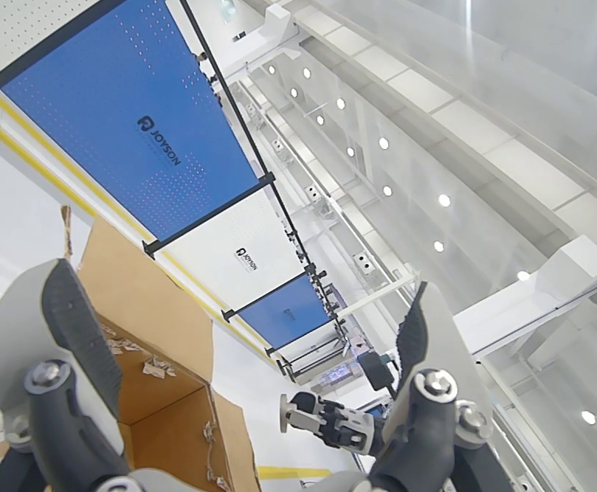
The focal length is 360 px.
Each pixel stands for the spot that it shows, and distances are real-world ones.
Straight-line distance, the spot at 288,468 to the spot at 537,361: 7.48m.
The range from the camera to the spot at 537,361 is 8.31m.
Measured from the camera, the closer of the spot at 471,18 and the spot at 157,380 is the spot at 157,380.
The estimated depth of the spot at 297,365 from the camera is 5.83m.
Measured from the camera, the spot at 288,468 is 3.21m away.
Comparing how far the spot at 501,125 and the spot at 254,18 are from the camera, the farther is the spot at 254,18.
